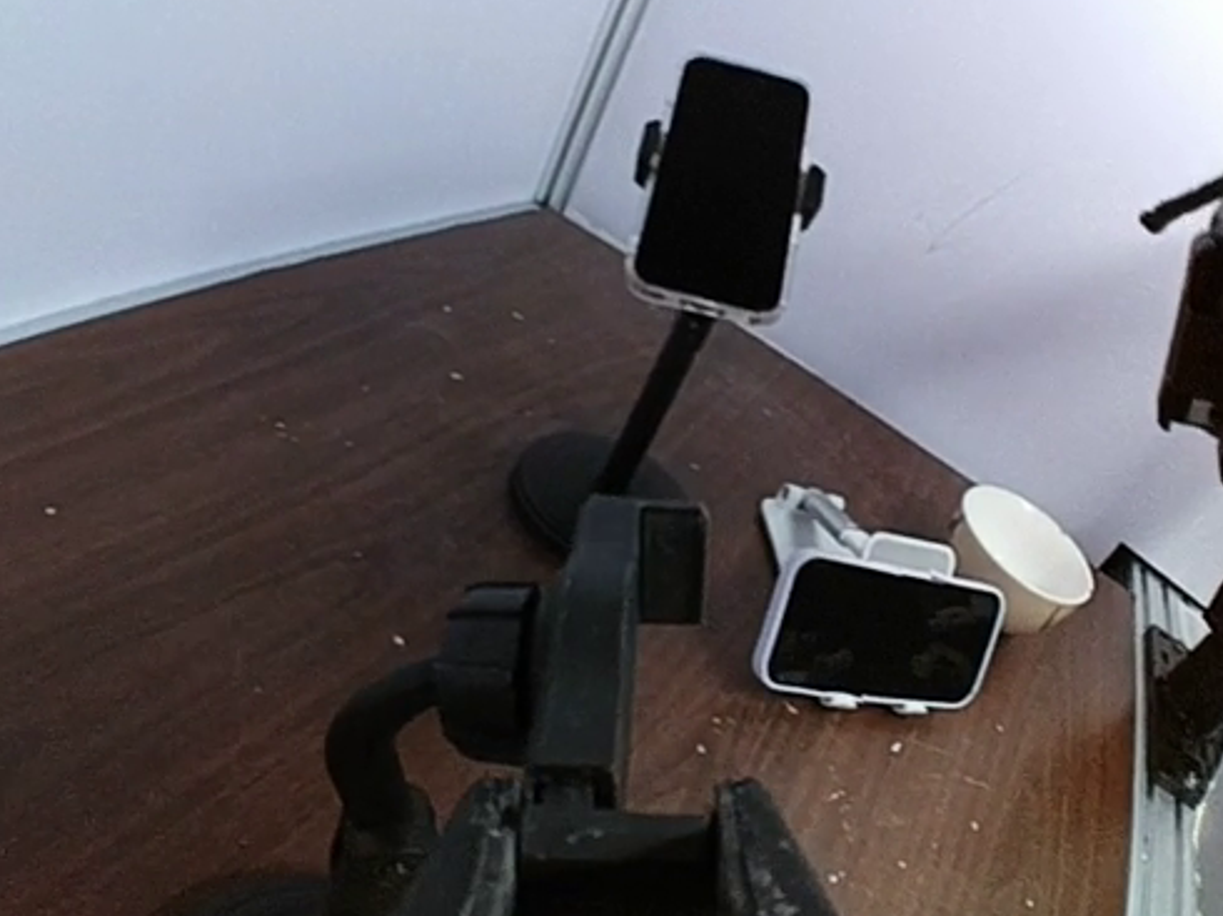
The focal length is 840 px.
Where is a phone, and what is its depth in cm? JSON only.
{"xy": [725, 195], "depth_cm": 39.0}
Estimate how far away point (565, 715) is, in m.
0.099
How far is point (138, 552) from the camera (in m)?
0.340
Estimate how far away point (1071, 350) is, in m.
0.692
